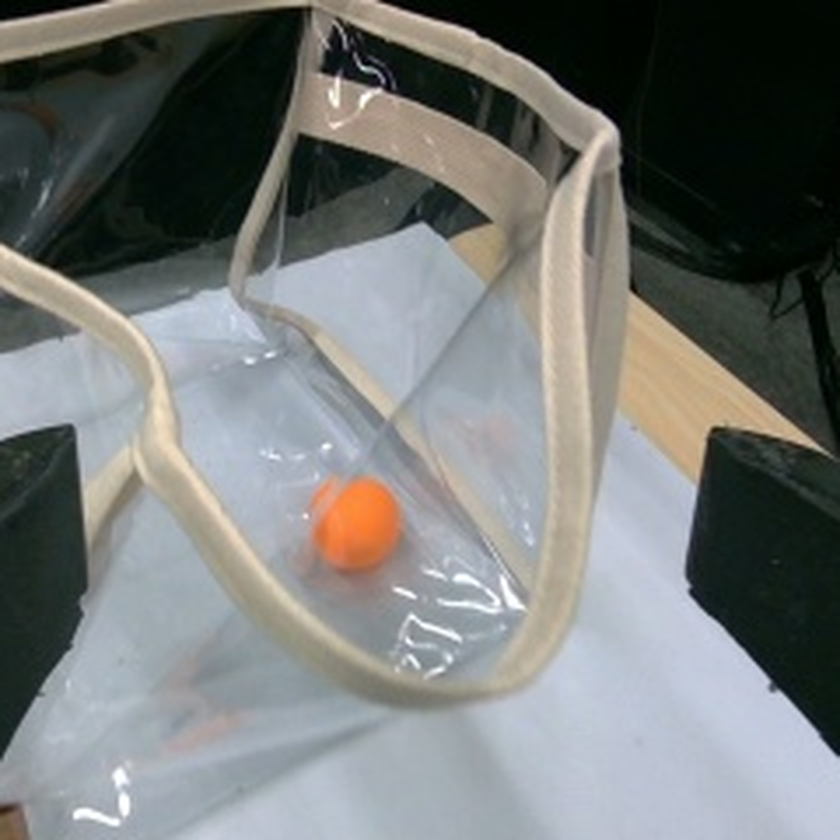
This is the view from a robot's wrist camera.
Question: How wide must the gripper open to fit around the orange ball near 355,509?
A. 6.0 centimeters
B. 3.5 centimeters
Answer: B

